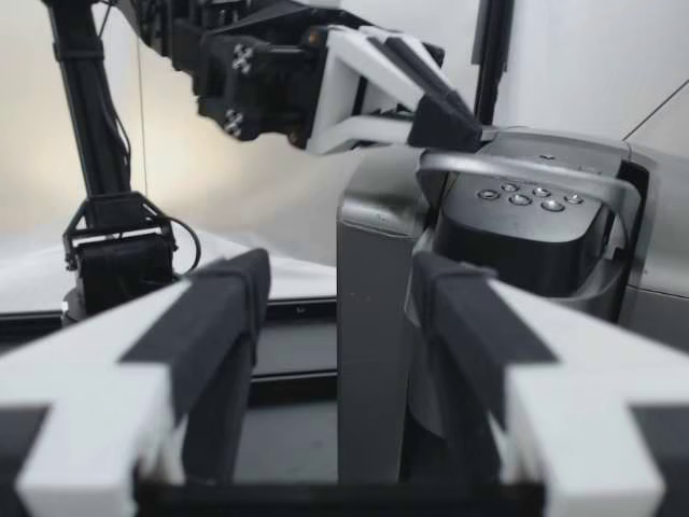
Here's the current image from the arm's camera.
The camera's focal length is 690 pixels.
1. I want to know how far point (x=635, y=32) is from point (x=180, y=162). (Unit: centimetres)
63.9 cm
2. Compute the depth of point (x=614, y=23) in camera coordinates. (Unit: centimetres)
85.2 cm
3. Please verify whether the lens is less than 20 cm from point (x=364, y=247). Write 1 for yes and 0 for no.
0
